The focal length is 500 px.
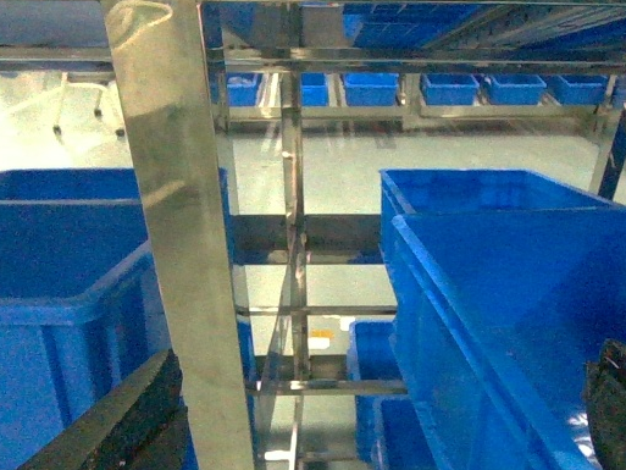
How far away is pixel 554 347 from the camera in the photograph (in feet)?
1.952

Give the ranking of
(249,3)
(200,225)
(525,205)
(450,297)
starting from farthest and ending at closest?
(525,205)
(450,297)
(200,225)
(249,3)

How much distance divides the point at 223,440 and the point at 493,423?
169 millimetres

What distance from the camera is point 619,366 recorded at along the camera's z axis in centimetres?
8.5

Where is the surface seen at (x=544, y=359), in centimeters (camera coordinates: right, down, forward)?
(28.0, 15.0, 57.3)

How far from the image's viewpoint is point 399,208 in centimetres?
76.1

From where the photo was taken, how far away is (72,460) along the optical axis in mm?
72

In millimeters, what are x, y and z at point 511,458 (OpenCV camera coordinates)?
(117, 131, 277)

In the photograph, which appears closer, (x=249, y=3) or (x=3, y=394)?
(x=249, y=3)

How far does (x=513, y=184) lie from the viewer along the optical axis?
101.8cm

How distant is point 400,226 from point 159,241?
360 millimetres

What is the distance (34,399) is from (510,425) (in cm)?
35.2

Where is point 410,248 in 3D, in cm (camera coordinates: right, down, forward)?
(10.2, 1.4, 51.0)

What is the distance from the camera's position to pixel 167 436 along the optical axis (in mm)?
93

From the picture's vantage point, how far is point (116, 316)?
414 mm

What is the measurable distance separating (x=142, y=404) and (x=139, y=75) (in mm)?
150

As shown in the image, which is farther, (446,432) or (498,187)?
(498,187)

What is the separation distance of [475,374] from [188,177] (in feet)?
0.752

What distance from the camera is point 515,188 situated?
101.7 centimetres

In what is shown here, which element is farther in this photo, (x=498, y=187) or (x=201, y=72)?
(x=498, y=187)

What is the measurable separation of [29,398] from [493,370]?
349 millimetres

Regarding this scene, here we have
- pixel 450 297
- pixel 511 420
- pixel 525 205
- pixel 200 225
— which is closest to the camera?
pixel 200 225

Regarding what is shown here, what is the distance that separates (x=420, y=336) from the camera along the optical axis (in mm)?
482
